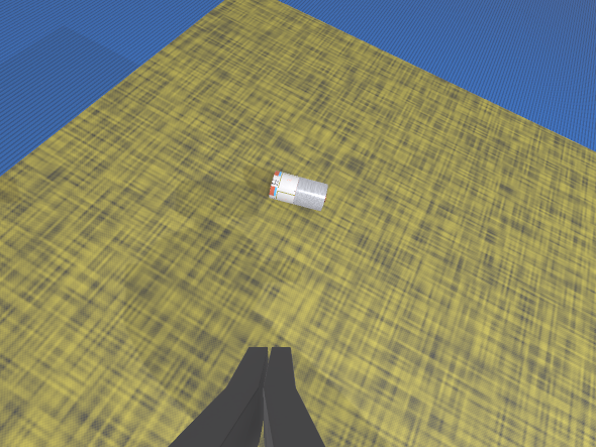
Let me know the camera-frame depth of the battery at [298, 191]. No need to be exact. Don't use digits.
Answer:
Two hundred ninety-four millimetres.
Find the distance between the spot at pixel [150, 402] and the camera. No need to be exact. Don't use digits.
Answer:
Two hundred twenty-nine millimetres.
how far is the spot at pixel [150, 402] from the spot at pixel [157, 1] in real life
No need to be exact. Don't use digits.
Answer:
One thousand eight hundred three millimetres.
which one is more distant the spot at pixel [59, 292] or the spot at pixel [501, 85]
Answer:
The spot at pixel [501, 85].
